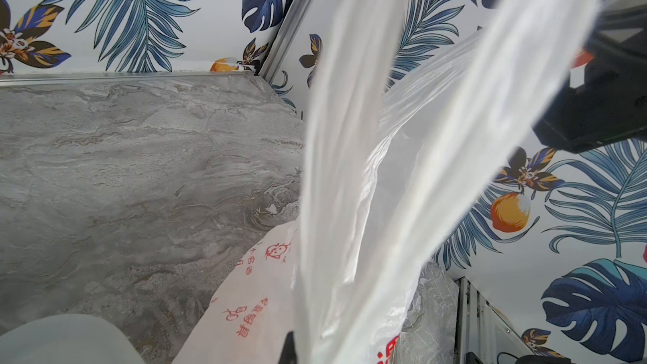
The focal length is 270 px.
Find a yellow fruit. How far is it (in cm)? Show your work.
Pixel: (511, 205)
Opposite edges: (510, 193), (510, 232)
Apparent size = 232 - 193 = 39 px
Actual size ≈ 8.3 cm
Depth = focal length * actual size / apparent size = 270 * 8.3 / 39 = 57.5 cm
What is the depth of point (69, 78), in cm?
37.8
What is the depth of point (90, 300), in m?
0.254
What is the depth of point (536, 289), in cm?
59.7
